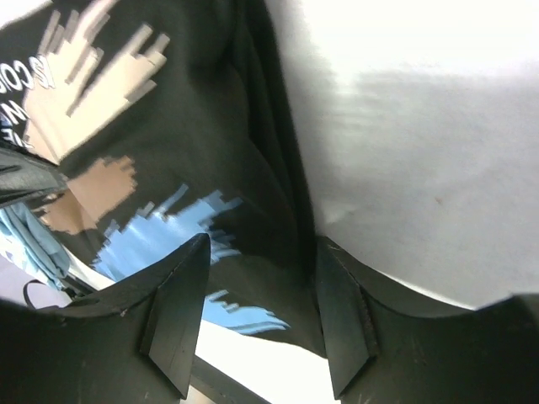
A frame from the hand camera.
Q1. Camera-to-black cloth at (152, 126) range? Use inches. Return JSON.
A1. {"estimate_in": 5.2}

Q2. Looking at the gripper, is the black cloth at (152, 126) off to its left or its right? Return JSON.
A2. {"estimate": "left"}

